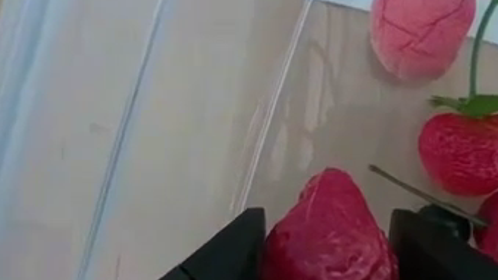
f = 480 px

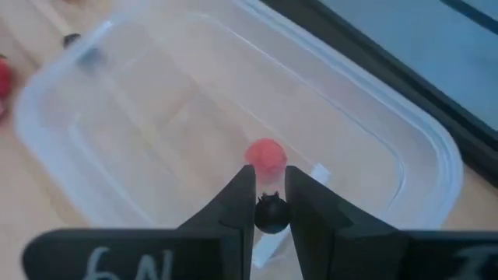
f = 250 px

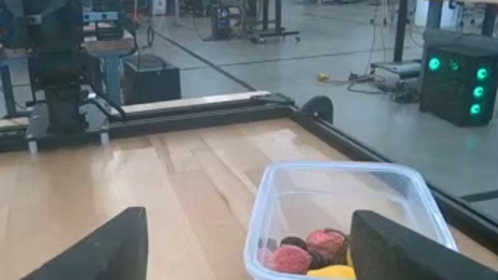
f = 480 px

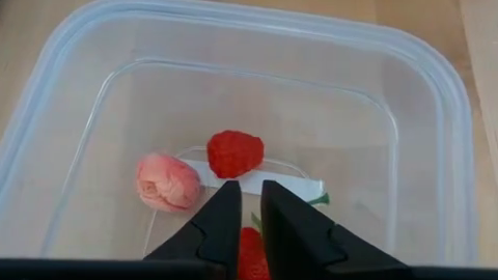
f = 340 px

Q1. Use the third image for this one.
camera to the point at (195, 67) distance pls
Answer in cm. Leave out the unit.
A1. 440.8

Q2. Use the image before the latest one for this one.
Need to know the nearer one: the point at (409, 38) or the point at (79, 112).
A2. point at (79, 112)

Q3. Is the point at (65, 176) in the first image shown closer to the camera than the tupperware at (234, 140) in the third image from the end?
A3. Yes.

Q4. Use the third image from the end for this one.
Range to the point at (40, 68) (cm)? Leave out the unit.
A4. 21.6

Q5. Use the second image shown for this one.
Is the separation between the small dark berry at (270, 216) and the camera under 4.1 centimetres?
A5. No.

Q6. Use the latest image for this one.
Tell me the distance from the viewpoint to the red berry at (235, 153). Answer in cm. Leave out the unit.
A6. 16.3

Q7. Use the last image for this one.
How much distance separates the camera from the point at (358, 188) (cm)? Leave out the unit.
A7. 17.7

